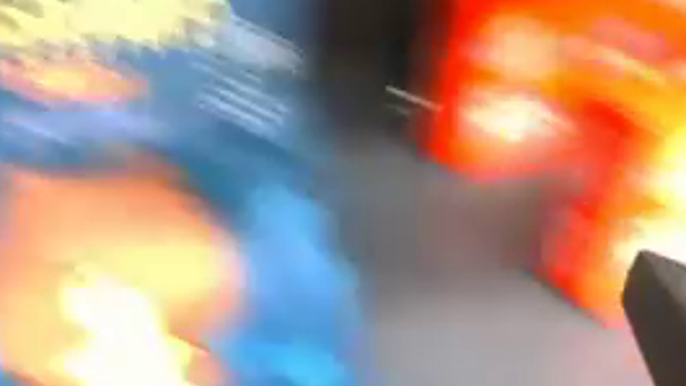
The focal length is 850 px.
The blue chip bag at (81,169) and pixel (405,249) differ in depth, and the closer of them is the blue chip bag at (81,169).
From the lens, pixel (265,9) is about 34.4 centimeters away.
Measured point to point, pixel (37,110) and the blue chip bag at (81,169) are 2.5 centimeters apart.
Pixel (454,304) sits 45.3 centimeters from the camera.
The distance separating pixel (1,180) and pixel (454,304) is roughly 25.3 centimeters.
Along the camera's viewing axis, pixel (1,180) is 28.0 centimeters out.
